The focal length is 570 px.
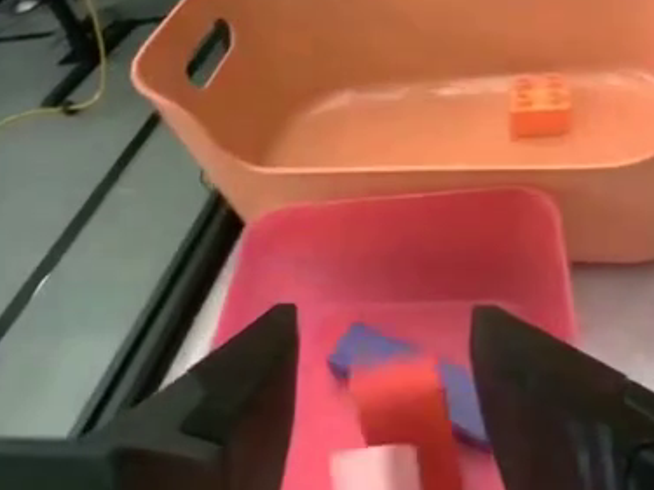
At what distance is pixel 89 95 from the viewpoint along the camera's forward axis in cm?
240.2

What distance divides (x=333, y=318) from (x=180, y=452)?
222mm

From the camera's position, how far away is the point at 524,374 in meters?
0.08

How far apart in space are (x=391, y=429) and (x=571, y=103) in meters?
0.24

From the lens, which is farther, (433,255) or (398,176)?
(433,255)

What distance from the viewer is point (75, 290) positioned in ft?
5.26

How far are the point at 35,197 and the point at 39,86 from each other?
3.014 ft

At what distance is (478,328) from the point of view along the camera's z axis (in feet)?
0.33

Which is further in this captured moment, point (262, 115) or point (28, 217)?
point (28, 217)

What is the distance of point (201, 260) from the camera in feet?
1.03

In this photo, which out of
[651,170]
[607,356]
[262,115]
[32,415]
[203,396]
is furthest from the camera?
[32,415]

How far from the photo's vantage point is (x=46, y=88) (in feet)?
8.44

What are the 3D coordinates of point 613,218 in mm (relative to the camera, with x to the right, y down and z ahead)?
(114, -10, 226)

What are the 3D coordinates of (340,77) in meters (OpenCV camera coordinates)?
(0.010, -0.116, 0.389)

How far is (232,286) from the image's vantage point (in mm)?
221

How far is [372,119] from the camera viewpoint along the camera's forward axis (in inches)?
14.84

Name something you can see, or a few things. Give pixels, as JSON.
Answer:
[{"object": "red block", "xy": [403, 407]}]

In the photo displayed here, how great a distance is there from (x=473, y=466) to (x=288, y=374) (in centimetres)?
15.3
